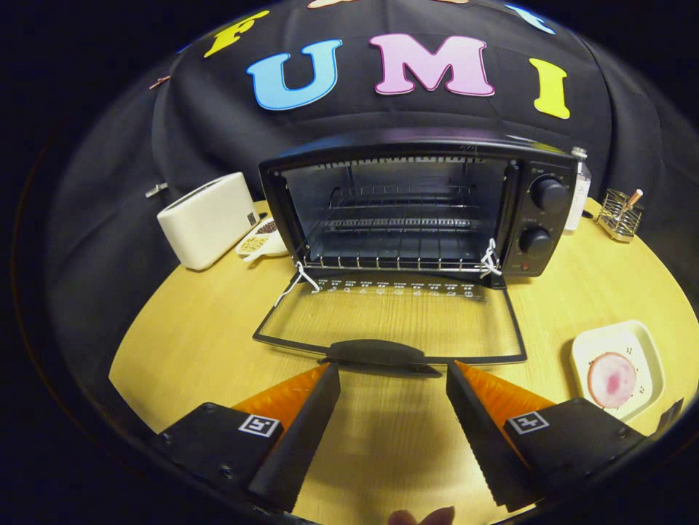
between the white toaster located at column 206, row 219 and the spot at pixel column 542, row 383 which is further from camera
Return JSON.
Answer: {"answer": "white toaster located at column 206, row 219"}
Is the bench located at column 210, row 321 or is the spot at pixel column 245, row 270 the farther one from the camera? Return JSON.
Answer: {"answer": "spot at pixel column 245, row 270"}
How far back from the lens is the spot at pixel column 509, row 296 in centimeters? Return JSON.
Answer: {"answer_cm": 24.8}
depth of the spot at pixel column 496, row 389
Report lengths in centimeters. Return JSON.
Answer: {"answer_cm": 8.8}
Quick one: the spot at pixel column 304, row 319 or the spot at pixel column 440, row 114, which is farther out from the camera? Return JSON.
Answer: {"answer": "spot at pixel column 440, row 114"}
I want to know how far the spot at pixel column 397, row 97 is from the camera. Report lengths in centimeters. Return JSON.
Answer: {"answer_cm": 49.4}
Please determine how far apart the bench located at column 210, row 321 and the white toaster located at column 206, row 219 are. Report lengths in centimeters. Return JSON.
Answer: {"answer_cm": 21.8}
